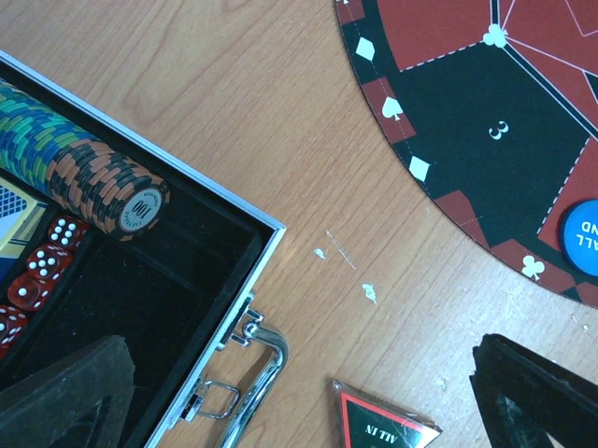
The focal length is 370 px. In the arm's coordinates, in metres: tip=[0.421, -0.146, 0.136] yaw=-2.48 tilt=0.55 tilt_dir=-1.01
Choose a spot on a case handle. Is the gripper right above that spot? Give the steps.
Case handle: pixel (268, 336)
Where the gripper would land: (288, 307)
Error right in the image: about -0.011 m
Error up in the image: about -0.012 m
Image right, in the arm's axes = (cos(yaw), sin(yaw)) = (cos(-2.48), sin(-2.48)) = (-0.789, -0.614)
Image up, in the arm's axes = (-sin(yaw), cos(yaw)) = (0.614, -0.789)
Move = error right * image right + error up * image up = -0.011 * (-0.789, -0.614) + (-0.012) * (0.614, -0.789) = (0.001, 0.016) m
New position = tip + move = (0.421, -0.146) + (0.001, 0.016) = (0.422, -0.130) m
Length of the move = sqrt(0.001^2 + 0.016^2) = 0.016 m
Lined up (within 0.02 m)? 0.016 < 0.02, so yes
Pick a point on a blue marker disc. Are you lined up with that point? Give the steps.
Blue marker disc: pixel (580, 224)
Where the gripper would land: (288, 307)
Error right in the image: about 0.184 m
Error up in the image: about 0.051 m
Image right, in the arm's axes = (cos(yaw), sin(yaw)) = (cos(-2.48), sin(-2.48)) = (-0.789, -0.614)
Image up, in the arm's axes = (-sin(yaw), cos(yaw)) = (0.614, -0.789)
Move = error right * image right + error up * image up = 0.184 * (-0.789, -0.614) + 0.051 * (0.614, -0.789) = (-0.114, -0.153) m
New position = tip + move = (0.421, -0.146) + (-0.114, -0.153) = (0.307, -0.299) m
Length of the move = sqrt((-0.114)^2 + (-0.153)^2) = 0.191 m
Lined up (within 0.02 m)? 0.191 >= 0.02, so no
